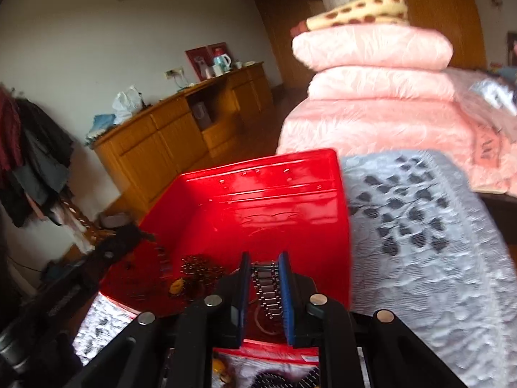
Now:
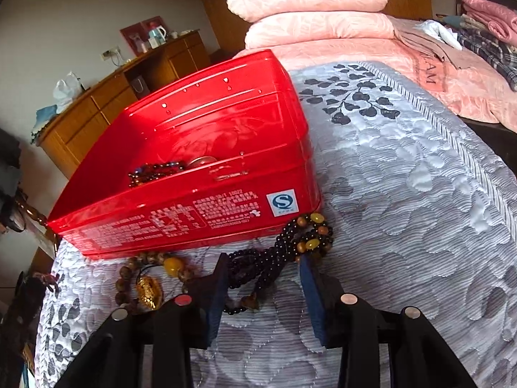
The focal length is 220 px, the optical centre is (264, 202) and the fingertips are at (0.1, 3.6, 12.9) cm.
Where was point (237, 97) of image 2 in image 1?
[294, 189]
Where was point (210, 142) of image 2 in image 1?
[263, 229]
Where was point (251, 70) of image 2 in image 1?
[310, 166]
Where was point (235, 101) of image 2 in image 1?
[291, 193]
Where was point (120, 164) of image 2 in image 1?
[173, 232]
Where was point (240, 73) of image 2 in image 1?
[299, 166]
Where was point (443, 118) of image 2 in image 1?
[487, 250]
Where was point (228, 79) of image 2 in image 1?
[287, 170]
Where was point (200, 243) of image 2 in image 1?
[240, 352]
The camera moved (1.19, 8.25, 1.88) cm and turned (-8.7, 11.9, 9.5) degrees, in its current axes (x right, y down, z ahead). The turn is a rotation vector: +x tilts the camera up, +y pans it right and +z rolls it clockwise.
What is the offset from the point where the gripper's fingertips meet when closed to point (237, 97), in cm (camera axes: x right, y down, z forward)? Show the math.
Same point in image 1: (294, 189)
Lens distortion: too large to triangulate
Estimated depth ≈ 28.5 cm
Right of the camera ≈ -3.8 cm
Down from the camera ≈ -14.9 cm
From the fingertips = (right, down, depth) - fingertips = (-3.8, -14.9, 28.5) - (0.1, 3.6, 12.9) = (-3.9, -18.5, 15.6) cm
Between the fingers? no
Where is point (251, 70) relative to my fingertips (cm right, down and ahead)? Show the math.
Same point in image 1: (310, 166)
Lens distortion: too large to triangulate
Estimated depth ≈ 25.7 cm
Right of the camera ≈ -1.8 cm
Down from the camera ≈ -17.6 cm
From the fingertips = (right, down, depth) - fingertips = (-1.8, -17.6, 25.7) - (0.1, 3.6, 12.9) = (-1.9, -21.2, 12.8) cm
Between the fingers? no
